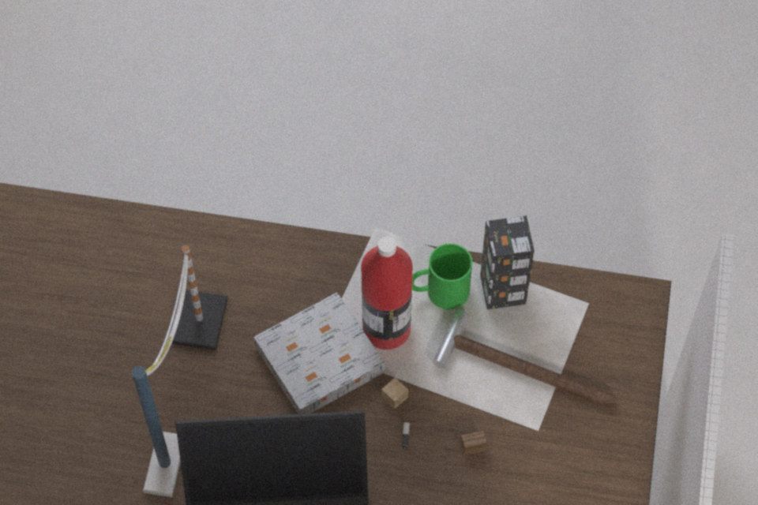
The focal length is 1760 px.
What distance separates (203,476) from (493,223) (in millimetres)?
659

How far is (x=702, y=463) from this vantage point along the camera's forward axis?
9.407ft

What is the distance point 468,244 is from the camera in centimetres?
396.1

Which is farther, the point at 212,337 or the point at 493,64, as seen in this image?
the point at 493,64

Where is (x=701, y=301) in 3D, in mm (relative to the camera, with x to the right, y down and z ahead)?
(597, 90, 3253)

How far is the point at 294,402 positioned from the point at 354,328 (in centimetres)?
17.4

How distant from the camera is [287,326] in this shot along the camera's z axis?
313.8cm

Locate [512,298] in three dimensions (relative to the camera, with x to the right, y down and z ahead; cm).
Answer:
(24.1, 8.3, 317.2)

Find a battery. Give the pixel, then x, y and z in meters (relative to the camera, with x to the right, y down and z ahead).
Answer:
(406, 435), at (0.048, 0.319, 3.068)

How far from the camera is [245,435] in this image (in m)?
2.912

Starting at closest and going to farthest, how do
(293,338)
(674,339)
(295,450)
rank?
(295,450) → (293,338) → (674,339)

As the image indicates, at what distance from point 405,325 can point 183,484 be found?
47.9cm

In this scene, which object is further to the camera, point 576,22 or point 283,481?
point 576,22

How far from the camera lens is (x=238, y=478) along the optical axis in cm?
296.9

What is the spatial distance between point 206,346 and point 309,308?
196 millimetres

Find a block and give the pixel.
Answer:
(473, 443)

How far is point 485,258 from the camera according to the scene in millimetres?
3124

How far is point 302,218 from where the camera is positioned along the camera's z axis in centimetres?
399.4

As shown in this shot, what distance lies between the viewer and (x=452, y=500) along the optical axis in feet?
9.908
